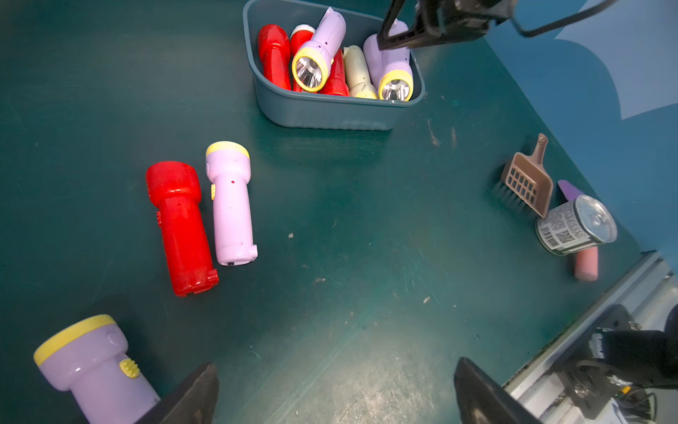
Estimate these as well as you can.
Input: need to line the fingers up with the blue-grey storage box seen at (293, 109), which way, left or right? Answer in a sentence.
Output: To bring the tool in line with the blue-grey storage box, nudge it left.
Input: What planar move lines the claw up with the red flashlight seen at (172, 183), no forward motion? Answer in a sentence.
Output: The lateral and vertical move bringing the gripper in line with the red flashlight seen at (172, 183) is 151 millimetres left and 17 millimetres up.
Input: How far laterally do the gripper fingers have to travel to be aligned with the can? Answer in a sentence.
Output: To be in line with the can, the fingertips should slide 346 millimetres right.
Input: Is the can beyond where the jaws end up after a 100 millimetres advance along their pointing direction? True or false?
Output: True
